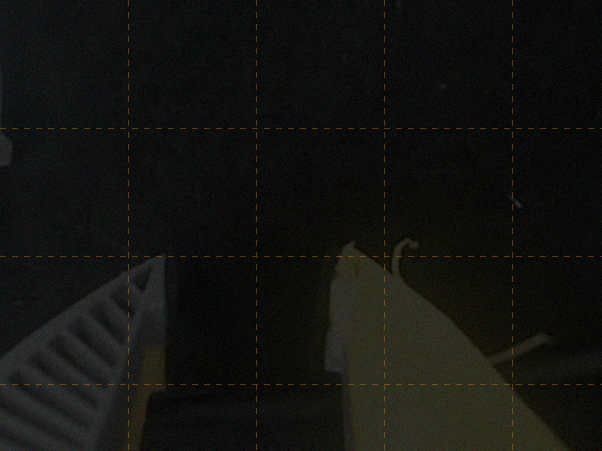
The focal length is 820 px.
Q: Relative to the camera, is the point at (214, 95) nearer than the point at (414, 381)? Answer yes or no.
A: No.
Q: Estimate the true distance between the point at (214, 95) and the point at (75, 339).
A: 1.5 inches or so.
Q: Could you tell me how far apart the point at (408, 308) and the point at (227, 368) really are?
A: About 1.3 inches apart.
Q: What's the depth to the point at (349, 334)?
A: Its depth is about 4.3 inches.
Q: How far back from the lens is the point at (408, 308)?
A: Looks like 4.4 inches.
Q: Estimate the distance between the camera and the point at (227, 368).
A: The camera is 5.0 inches from the point at (227, 368).
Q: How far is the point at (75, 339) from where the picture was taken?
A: That's 4.1 inches.
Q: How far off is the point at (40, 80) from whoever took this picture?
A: Maybe 4.6 inches.
